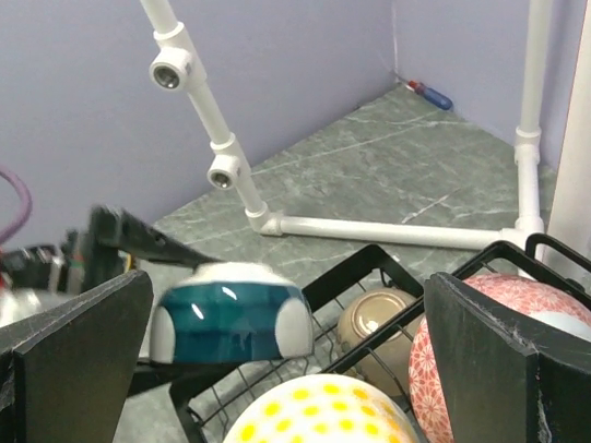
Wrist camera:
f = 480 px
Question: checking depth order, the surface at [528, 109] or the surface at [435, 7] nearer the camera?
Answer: The surface at [528, 109]

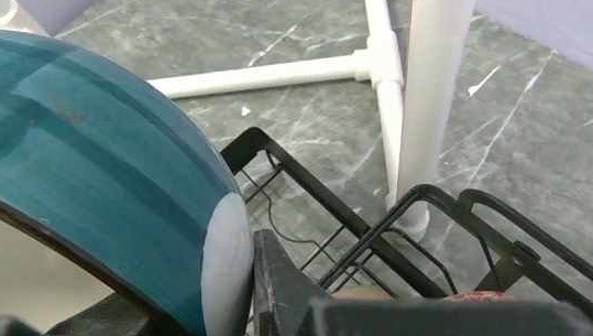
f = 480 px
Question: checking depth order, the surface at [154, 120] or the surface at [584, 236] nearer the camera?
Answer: The surface at [154, 120]

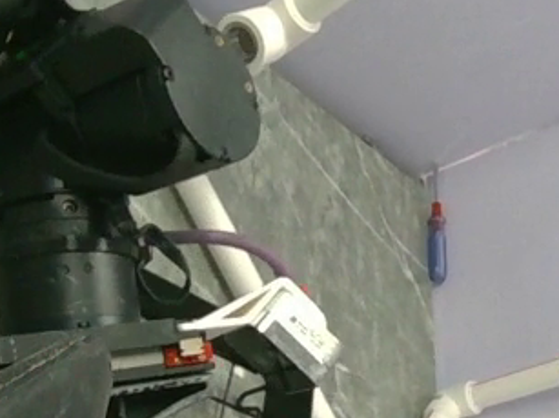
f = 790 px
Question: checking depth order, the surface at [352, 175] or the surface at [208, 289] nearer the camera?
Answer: The surface at [208, 289]

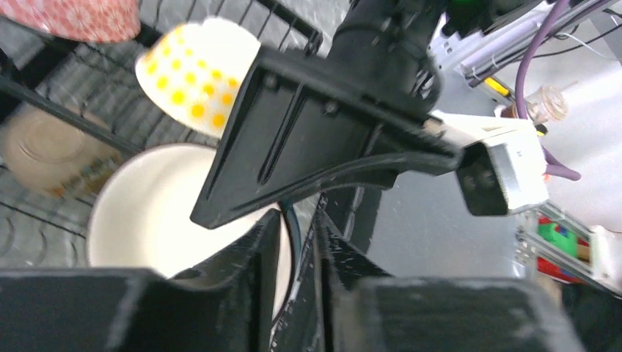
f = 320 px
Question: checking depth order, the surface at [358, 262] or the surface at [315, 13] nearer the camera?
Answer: The surface at [358, 262]

